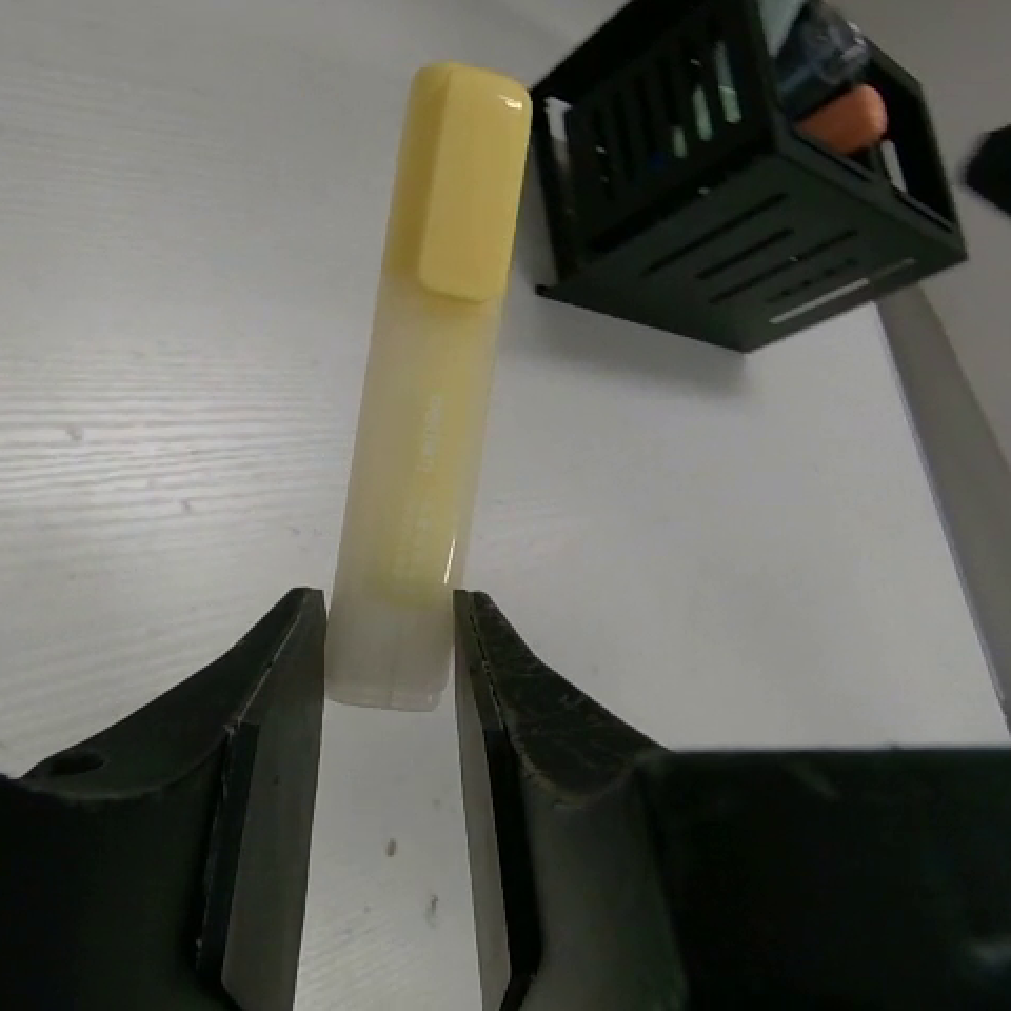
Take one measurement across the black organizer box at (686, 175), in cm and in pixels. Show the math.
Real span: about 21.0 cm
Edges: (540, 175), (944, 175)
Span in the image = 944 - 540 = 404 px
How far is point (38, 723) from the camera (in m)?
0.226
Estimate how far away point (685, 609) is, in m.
0.418
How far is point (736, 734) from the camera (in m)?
0.418
